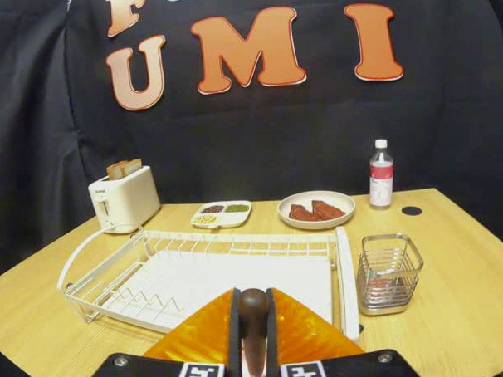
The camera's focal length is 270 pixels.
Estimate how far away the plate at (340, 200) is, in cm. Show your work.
Actual size ≈ 18.7 cm
Edge pixels: (278, 210), (354, 210)
Size in pixels = 354 - 278 = 76 px
Distance = focal length × actual size / size in pixels = 270 × 18.7 / 76 = 66.4 cm
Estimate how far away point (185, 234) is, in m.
0.47
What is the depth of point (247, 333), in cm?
11.0
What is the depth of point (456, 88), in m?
0.61
